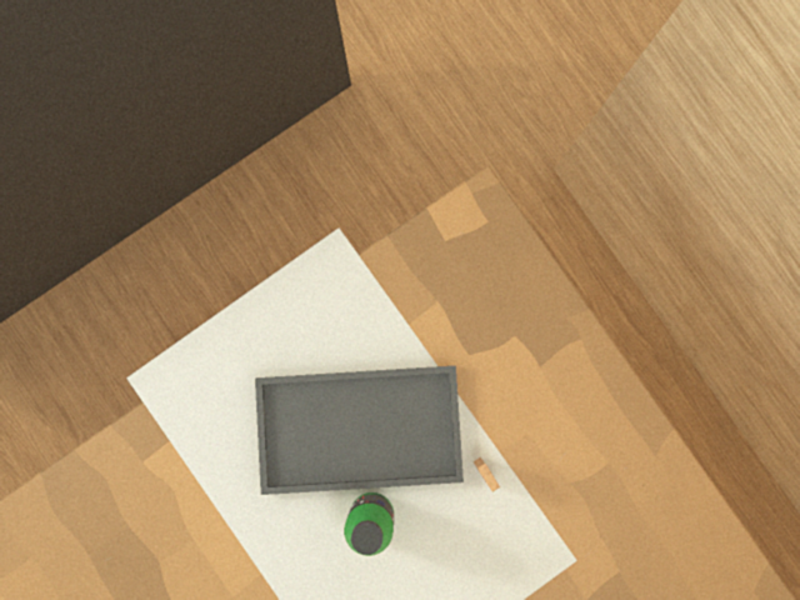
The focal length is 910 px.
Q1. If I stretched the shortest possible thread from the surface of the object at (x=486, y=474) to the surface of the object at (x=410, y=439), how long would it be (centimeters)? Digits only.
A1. 1.2

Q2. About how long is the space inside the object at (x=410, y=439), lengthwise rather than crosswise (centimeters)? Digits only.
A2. 20.1

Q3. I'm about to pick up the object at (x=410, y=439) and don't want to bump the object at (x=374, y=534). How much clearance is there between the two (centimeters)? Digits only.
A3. 0.7

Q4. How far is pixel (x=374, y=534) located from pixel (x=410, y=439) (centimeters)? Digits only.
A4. 15.3

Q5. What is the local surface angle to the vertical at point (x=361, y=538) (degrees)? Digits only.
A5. 90

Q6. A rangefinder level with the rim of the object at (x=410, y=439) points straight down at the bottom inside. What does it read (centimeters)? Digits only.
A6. 1.2

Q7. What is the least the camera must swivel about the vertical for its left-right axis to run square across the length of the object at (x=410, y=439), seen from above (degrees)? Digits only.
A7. 89

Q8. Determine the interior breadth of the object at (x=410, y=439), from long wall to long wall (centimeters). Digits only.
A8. 11.0

